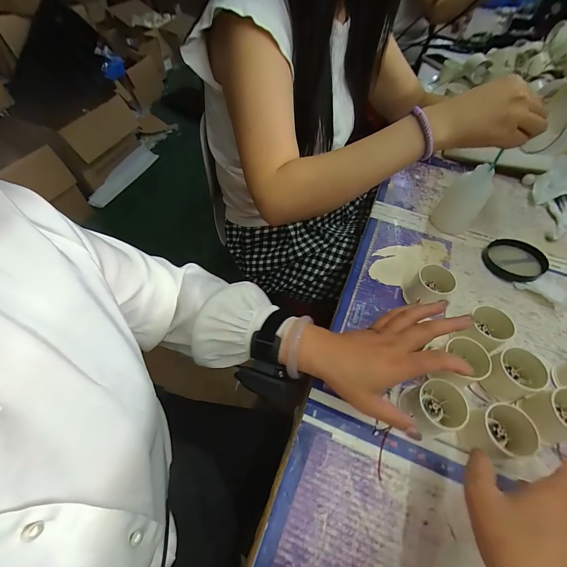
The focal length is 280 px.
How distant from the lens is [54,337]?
7.41 inches

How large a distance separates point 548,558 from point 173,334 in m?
0.37

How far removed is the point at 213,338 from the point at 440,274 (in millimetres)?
314

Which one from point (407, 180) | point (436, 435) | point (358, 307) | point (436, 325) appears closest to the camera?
point (436, 325)

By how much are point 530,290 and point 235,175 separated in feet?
1.75

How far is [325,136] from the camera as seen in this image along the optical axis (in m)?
0.48

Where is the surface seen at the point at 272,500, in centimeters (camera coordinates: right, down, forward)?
(-1.1, 22.1, 28.2)

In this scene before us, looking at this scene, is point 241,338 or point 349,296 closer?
point 241,338

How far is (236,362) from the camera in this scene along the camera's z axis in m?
0.34

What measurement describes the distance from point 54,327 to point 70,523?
0.399 feet

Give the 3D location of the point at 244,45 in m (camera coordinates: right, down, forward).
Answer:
(-0.048, -0.292, 0.340)

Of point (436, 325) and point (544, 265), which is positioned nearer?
point (436, 325)

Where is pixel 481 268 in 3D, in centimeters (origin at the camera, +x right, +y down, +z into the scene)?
(32.8, -2.5, 45.7)

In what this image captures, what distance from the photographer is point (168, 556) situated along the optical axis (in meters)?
0.27

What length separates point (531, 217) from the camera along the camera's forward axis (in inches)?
20.75

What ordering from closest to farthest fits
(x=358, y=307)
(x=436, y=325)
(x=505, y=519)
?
(x=505, y=519), (x=436, y=325), (x=358, y=307)

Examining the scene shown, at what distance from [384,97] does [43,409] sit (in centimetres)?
72.8

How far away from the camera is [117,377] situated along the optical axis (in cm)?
21.6

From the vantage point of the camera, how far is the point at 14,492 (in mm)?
151

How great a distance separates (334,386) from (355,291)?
0.18m

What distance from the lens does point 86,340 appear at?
206mm

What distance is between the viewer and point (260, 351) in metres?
0.31
